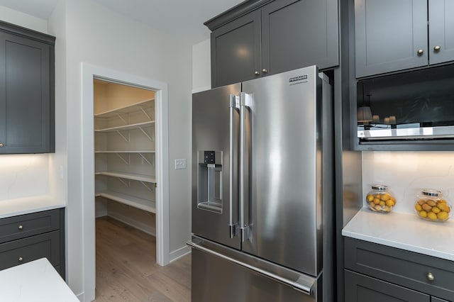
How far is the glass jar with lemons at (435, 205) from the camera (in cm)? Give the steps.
Endpoints: (414, 207), (450, 207)
Real size ~ 24.4 cm
Size in the image = 450 - 414 = 36 px
Focal length ~ 230 px
Depth = focal length * real size / size in the image = 230 * 24.4 / 36 = 155.9 cm
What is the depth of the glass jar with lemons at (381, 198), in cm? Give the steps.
Endpoints: (365, 199), (395, 199)
Real size ~ 23.1 cm
Size in the image = 395 - 365 = 30 px
Depth = focal length * real size / size in the image = 230 * 23.1 / 30 = 177.1 cm
